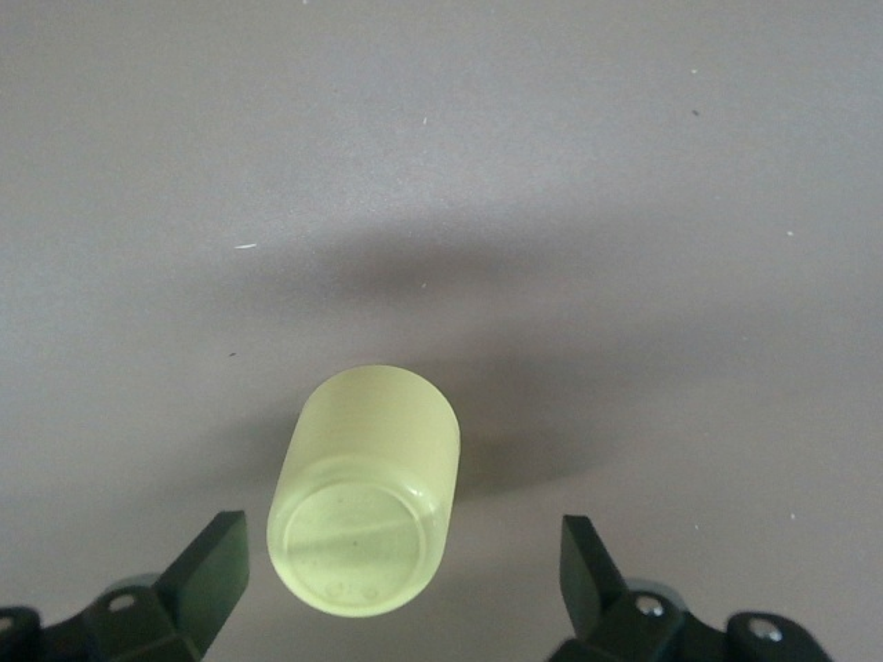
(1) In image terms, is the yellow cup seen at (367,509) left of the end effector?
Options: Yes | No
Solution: Yes
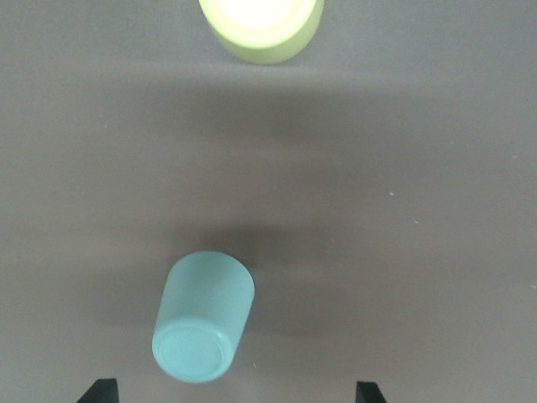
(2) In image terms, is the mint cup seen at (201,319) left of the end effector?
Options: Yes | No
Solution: Yes
